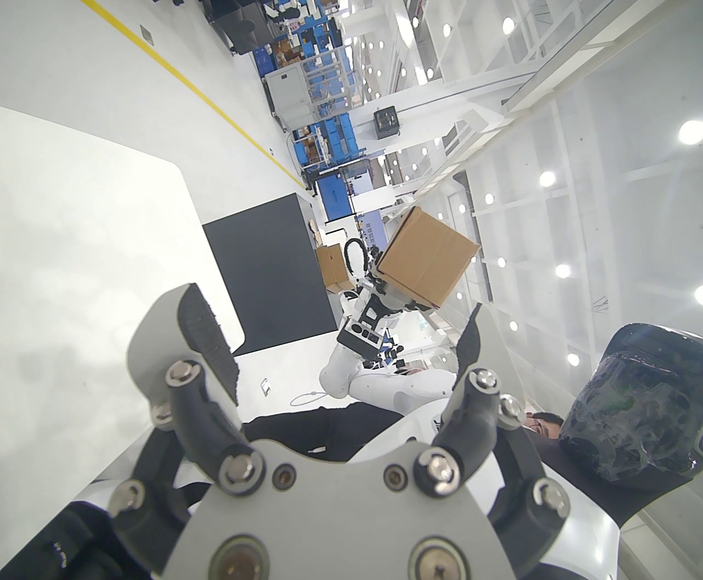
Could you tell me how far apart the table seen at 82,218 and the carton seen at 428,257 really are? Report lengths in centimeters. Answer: 61.2 centimetres
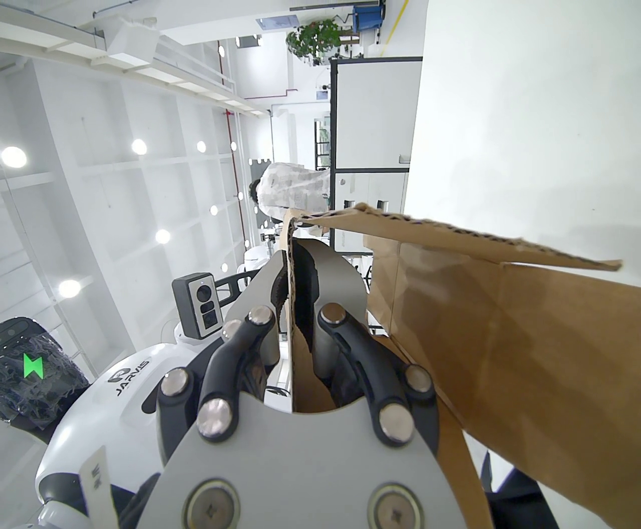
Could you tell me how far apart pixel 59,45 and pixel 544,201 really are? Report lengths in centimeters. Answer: 538.5 centimetres
